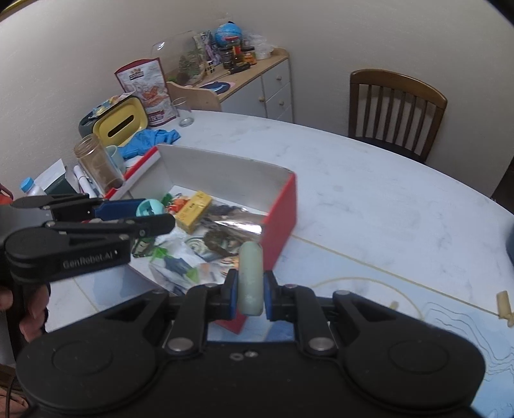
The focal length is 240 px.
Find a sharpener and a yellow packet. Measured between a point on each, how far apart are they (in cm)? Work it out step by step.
Sharpener: at (149, 207), depth ≈ 22.5 cm
Yellow packet: at (194, 210), depth ≈ 40.2 cm
Gap in the image plane ≈ 0.5 cm
Depth gap = 40.2 - 22.5 = 17.7 cm
Total distance = √(gap in the image plane² + depth gap²) = √(0.5² + 17.7²) = 17.7 cm
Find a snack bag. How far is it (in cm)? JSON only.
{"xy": [144, 90], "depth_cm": 60.5}
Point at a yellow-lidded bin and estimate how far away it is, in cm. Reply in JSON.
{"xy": [120, 124], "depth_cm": 58.4}
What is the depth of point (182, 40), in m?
0.746
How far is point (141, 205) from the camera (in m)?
0.219
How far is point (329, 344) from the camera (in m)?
0.056
